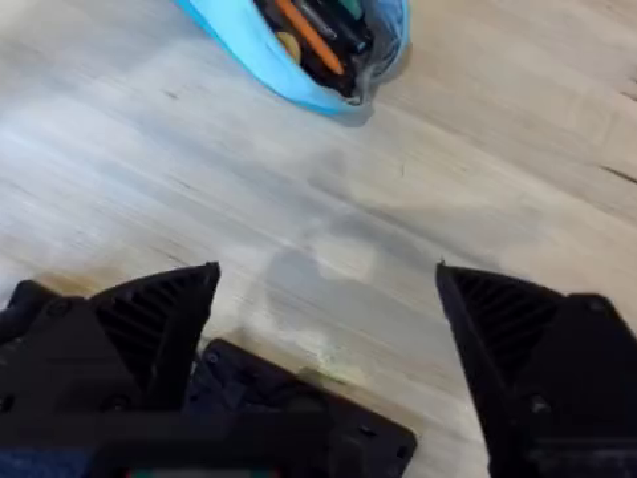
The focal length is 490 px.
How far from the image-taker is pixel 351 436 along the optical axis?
420 mm

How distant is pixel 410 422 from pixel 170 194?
288mm

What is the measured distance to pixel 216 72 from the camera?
40.4 cm

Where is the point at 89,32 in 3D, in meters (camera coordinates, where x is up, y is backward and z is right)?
(0.172, -0.403, -0.190)

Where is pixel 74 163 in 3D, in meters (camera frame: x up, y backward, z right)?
(0.064, -0.414, -0.207)

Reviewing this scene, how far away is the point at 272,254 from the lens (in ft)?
1.369

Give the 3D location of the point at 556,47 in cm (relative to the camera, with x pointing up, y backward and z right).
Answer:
(15.8, -39.5, 19.6)

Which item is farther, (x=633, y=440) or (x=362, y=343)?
(x=362, y=343)

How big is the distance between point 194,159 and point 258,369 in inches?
7.36

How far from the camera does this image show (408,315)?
1.377ft

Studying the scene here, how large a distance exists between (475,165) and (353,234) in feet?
0.386

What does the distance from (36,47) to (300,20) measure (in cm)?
22.6

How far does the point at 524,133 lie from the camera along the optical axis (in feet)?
1.320

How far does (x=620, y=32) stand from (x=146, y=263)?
440 mm

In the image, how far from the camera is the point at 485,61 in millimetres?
398

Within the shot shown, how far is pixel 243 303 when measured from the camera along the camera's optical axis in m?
0.422

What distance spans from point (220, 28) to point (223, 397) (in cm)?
29.8

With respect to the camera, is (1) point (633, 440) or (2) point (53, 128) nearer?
(1) point (633, 440)

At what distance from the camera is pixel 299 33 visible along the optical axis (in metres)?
0.366

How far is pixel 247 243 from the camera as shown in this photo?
1.368ft
